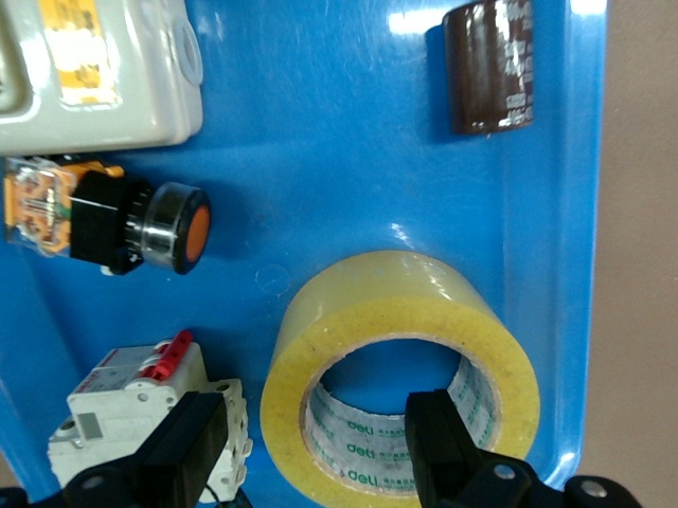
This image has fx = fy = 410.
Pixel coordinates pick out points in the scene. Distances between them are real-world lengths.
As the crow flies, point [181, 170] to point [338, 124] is 6.9 centimeters.
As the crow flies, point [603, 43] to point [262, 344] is 18.3 centimeters.
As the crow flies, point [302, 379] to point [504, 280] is 10.5 centimeters.
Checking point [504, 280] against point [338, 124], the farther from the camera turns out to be point [504, 280].
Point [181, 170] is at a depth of 17.2 centimeters.
